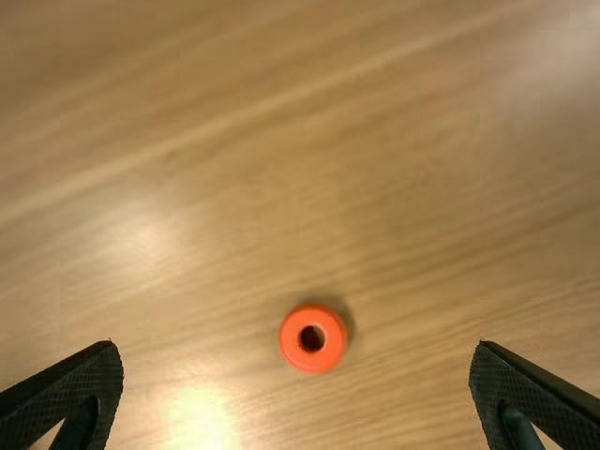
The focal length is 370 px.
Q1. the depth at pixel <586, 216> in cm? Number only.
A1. 24

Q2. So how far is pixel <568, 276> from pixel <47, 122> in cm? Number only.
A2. 41

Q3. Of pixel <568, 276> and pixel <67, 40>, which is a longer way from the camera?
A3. pixel <67, 40>

